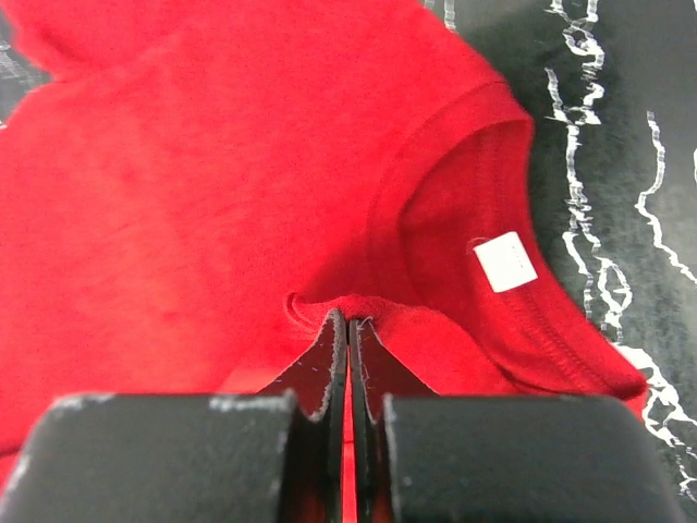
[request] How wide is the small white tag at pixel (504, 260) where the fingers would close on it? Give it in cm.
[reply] 2.2
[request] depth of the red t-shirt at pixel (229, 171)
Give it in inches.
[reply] 10.7
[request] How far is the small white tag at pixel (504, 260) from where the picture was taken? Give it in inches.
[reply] 8.4
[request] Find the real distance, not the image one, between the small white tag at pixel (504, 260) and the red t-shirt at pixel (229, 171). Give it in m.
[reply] 0.176
